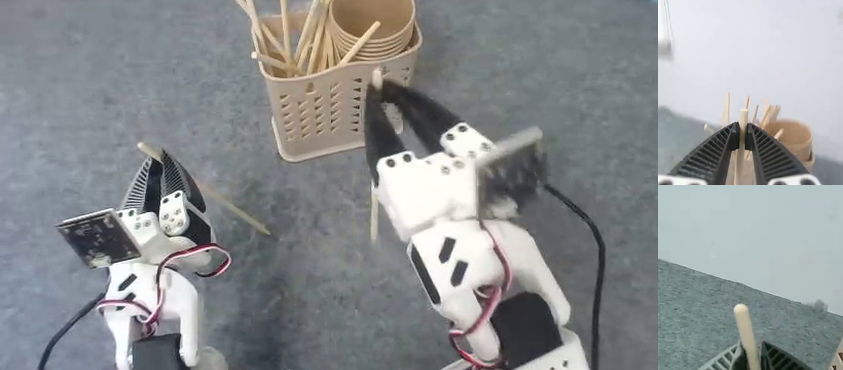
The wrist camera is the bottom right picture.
Please verify whether the lens is less than 7 centimetres from the stick at (748, 336). -> no
Work out how far the point at (837, 236) is from the camera's viewpoint. I need it in centimetres. Round it. Say it as you would aloud. -> forty-four centimetres
What is the distance between the camera and the point at (676, 226) (centimetres)? Round it. Say it as you would aloud. -> forty-nine centimetres
